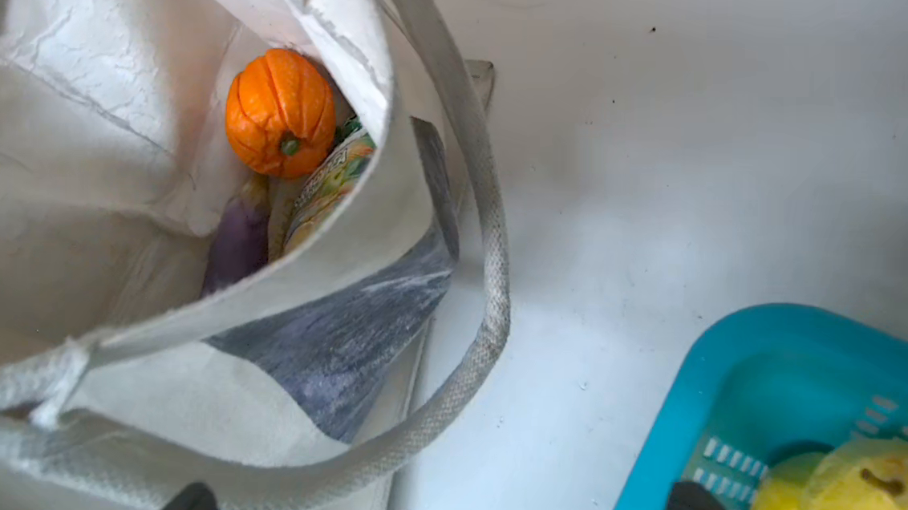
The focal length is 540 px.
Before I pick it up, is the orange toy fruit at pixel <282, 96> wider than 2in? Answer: Yes.
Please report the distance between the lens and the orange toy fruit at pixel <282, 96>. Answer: The depth is 12.9in.
